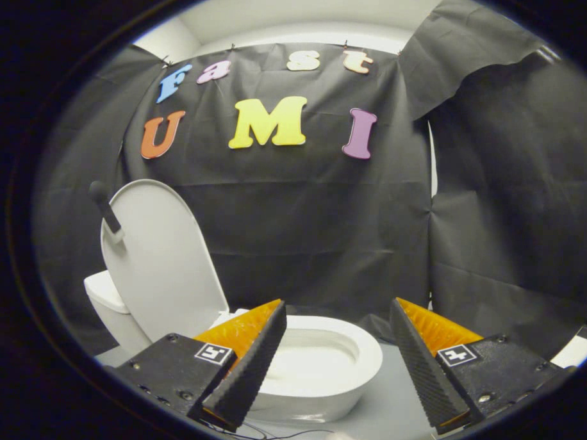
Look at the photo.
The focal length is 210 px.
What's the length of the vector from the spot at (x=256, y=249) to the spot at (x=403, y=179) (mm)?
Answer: Approximately 876 millimeters.
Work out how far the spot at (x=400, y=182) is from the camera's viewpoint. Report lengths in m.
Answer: Approximately 0.95 meters.
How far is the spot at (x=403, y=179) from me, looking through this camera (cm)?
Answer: Approximately 93 centimeters.
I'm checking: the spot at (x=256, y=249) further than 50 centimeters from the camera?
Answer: Yes.
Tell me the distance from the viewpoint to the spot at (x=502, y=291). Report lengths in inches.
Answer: Approximately 15 inches.
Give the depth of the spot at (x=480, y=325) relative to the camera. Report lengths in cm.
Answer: Approximately 41 centimeters.
